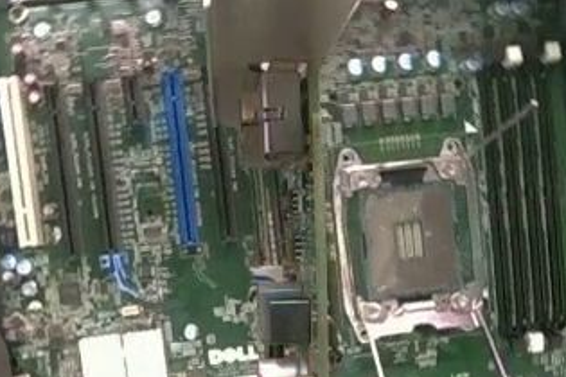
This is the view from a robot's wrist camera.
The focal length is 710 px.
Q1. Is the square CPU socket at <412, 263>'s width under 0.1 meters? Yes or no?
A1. yes

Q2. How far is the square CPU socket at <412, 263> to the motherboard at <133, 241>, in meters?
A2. 0.148

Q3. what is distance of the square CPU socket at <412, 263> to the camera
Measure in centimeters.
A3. 37.6

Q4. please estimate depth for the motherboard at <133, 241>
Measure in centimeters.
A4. 37.4

